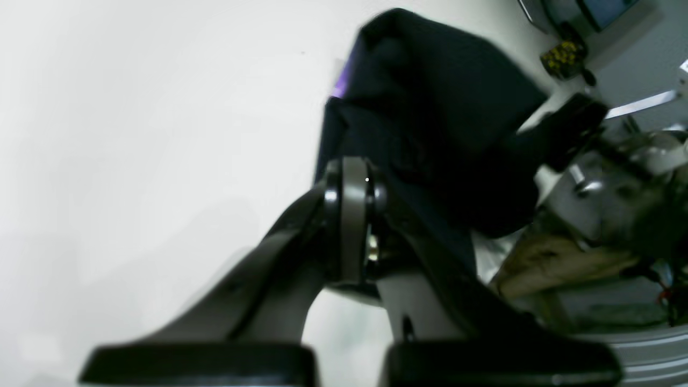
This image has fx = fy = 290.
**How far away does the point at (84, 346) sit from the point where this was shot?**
130 mm

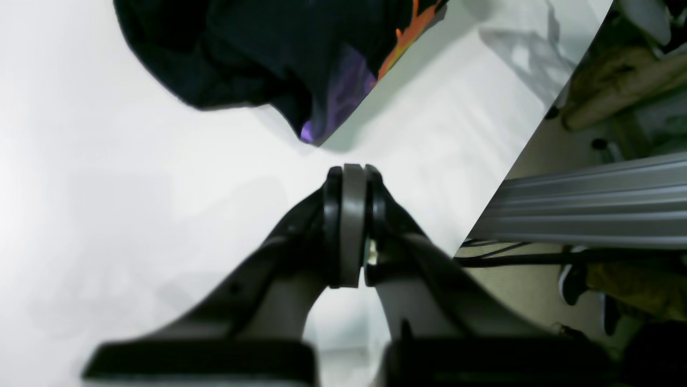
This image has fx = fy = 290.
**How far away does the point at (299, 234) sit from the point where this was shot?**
83 mm

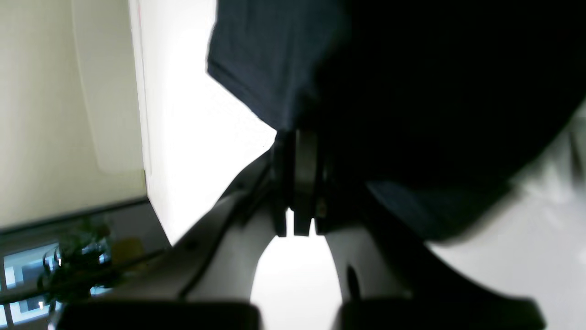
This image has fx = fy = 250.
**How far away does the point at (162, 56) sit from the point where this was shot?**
423 mm

